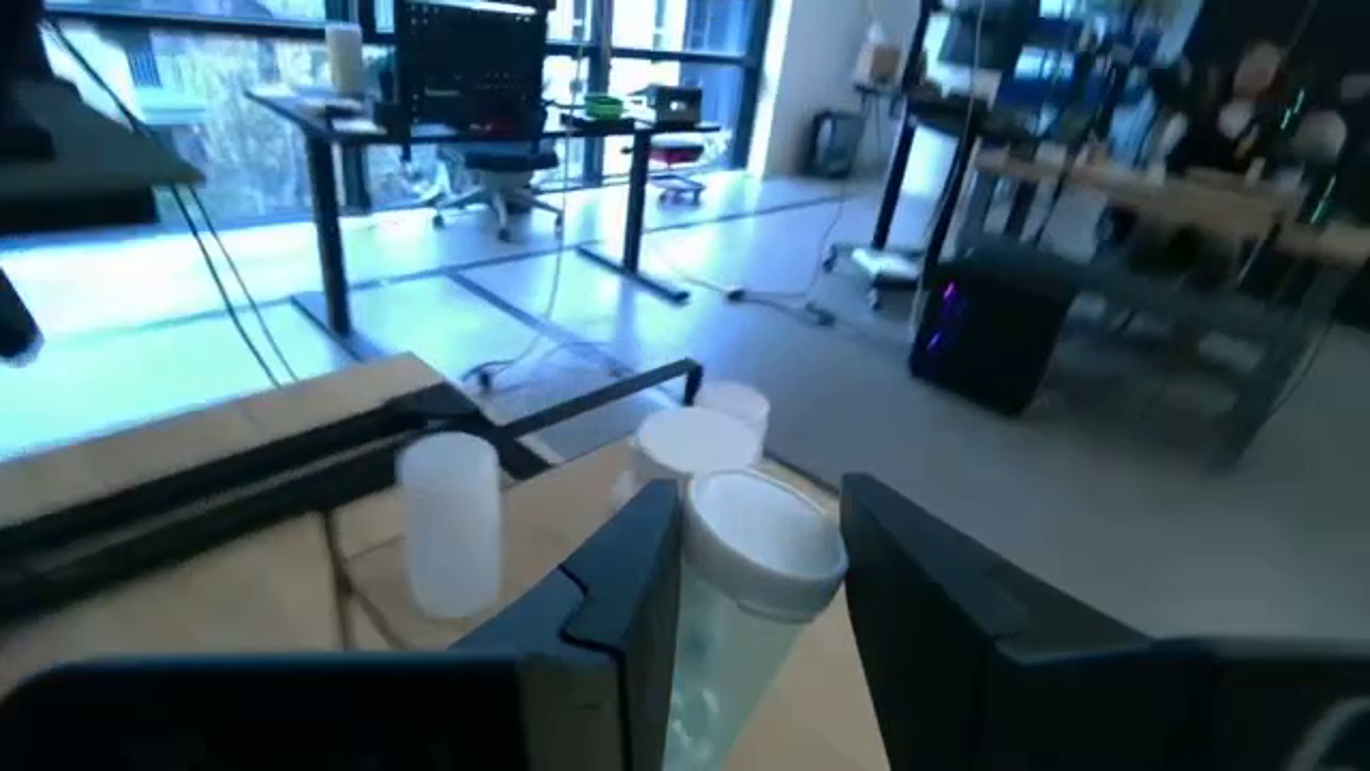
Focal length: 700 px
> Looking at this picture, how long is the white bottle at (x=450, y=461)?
about 6.7 centimetres
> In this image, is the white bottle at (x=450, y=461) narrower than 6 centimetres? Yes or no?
yes
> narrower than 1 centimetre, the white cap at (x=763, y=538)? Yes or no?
no
